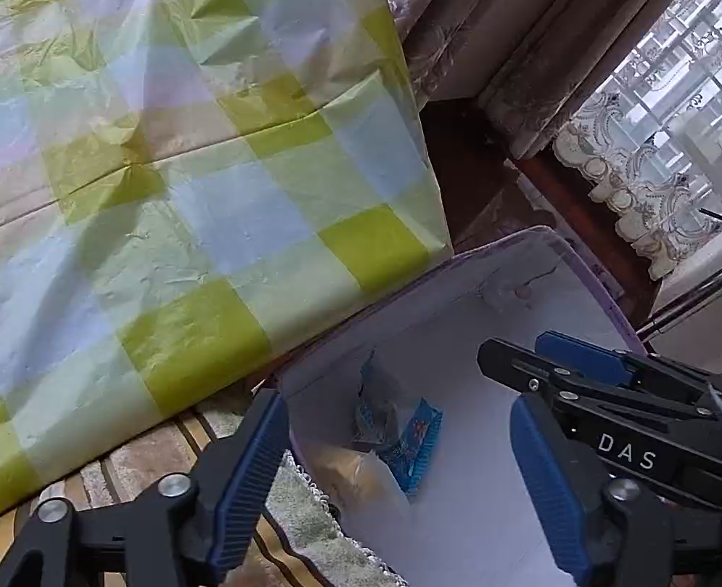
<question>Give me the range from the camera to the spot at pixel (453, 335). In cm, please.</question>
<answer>41.1 cm.</answer>
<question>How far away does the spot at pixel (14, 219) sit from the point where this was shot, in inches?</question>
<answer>6.2 in.</answer>
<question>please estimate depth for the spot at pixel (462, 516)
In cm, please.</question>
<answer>31.7 cm.</answer>
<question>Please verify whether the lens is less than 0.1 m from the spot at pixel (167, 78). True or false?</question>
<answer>False.</answer>
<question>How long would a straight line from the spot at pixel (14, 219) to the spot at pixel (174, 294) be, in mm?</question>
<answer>90 mm.</answer>
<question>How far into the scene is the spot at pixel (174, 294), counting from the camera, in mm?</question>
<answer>179 mm.</answer>
